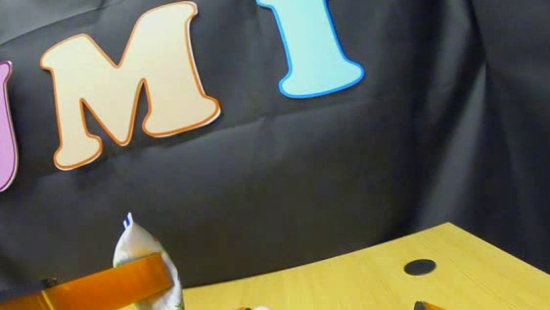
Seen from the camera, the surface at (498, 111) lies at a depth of 23.9 inches.
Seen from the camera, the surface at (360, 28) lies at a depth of 23.2 inches.
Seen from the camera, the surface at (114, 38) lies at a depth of 21.6 inches.
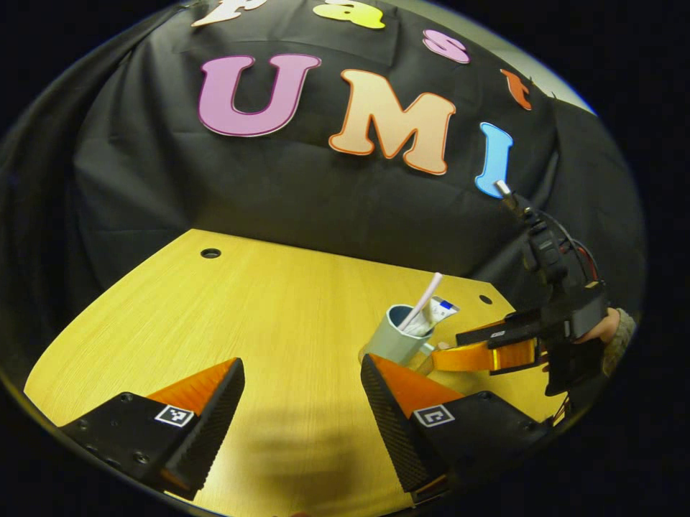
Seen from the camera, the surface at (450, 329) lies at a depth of 18.8 inches.
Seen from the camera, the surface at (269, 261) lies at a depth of 22.4 inches.
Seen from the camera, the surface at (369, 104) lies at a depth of 19.1 inches.
